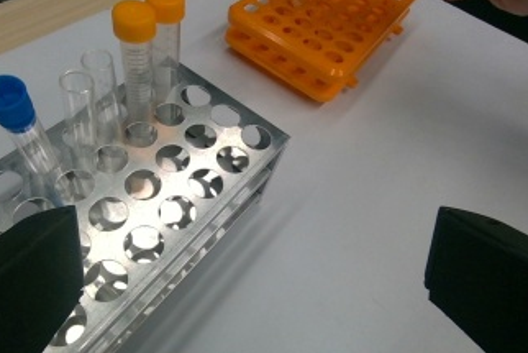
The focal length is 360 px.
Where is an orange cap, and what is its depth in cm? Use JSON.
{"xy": [143, 18], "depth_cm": 17.0}
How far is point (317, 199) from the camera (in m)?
0.29
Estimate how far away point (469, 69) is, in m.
0.42
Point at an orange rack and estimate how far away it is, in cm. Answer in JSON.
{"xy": [309, 36], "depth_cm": 32.1}
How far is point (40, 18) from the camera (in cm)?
37.9
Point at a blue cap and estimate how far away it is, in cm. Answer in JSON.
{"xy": [2, 92], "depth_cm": 13.3}
